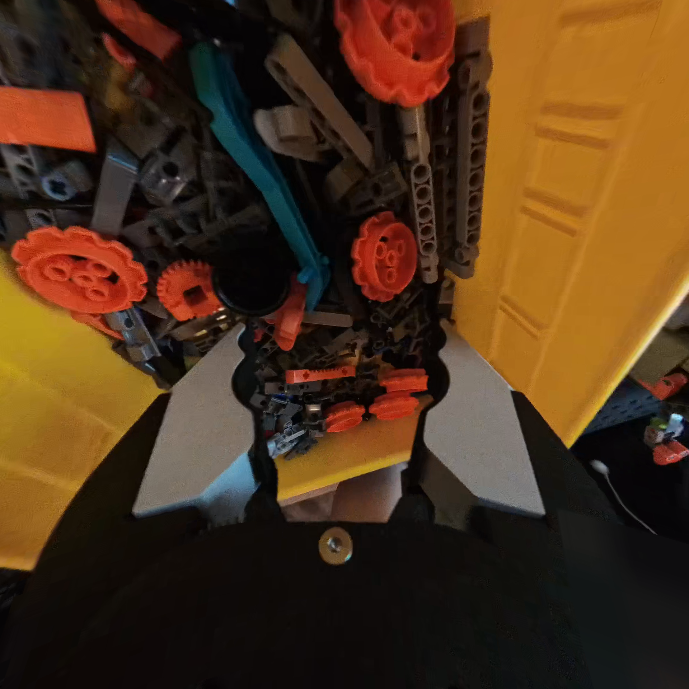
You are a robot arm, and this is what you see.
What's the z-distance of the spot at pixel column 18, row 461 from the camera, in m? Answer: Approx. 0.101 m
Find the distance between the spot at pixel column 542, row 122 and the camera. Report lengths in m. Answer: Approx. 0.084 m
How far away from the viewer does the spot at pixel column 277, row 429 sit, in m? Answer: Approx. 0.218 m
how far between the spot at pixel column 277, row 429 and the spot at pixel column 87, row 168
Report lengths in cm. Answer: Approx. 17.6 cm
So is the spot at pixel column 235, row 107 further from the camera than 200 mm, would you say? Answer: No
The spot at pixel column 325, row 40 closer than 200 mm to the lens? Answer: Yes
